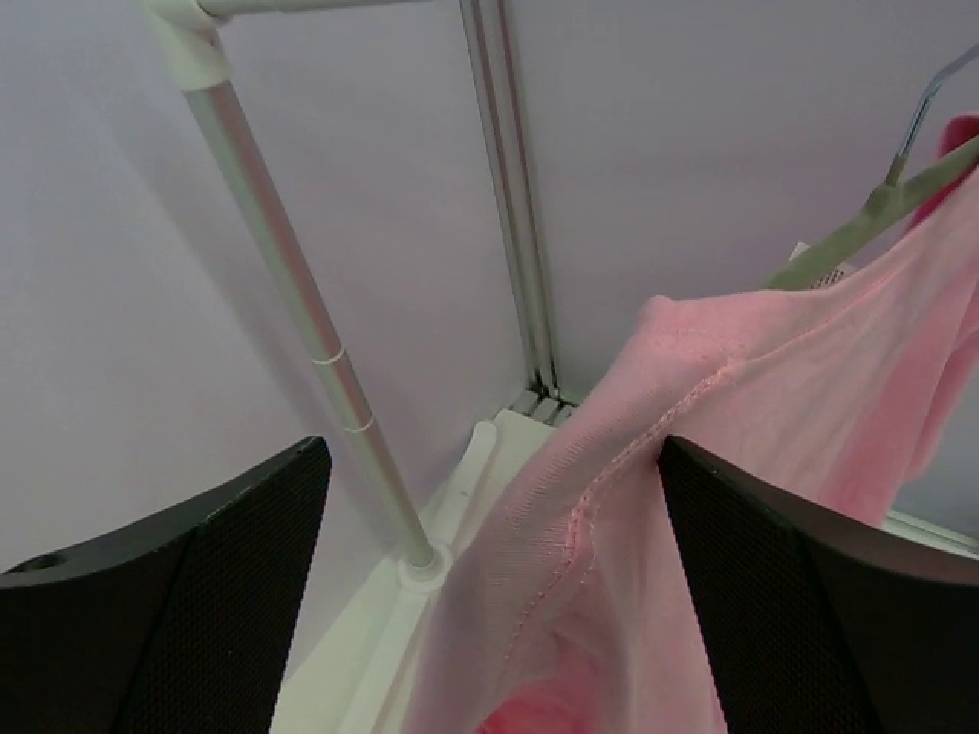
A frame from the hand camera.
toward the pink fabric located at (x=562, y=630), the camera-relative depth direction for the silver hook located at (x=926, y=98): closer
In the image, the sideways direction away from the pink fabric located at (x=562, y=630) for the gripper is left.
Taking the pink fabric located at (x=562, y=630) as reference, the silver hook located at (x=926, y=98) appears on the right side in the photo.
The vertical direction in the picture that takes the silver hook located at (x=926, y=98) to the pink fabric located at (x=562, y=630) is down.
